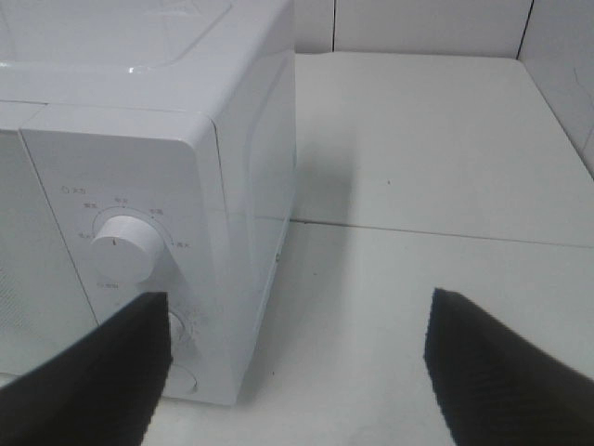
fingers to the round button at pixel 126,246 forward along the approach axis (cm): 13
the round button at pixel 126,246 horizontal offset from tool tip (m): left: 0.09
